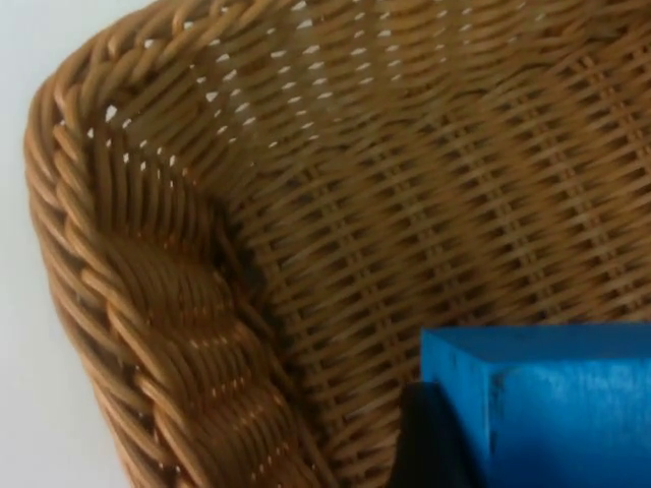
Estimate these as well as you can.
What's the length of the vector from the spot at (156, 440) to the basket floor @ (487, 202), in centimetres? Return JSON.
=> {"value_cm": 11.9}
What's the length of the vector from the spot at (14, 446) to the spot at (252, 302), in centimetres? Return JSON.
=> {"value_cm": 8.1}
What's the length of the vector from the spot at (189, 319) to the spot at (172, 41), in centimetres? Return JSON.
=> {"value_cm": 6.6}
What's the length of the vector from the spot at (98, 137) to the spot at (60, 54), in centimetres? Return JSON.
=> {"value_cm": 8.9}
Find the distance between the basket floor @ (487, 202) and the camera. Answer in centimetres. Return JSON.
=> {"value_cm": 19.1}
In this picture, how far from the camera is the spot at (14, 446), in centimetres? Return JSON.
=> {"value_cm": 18.4}
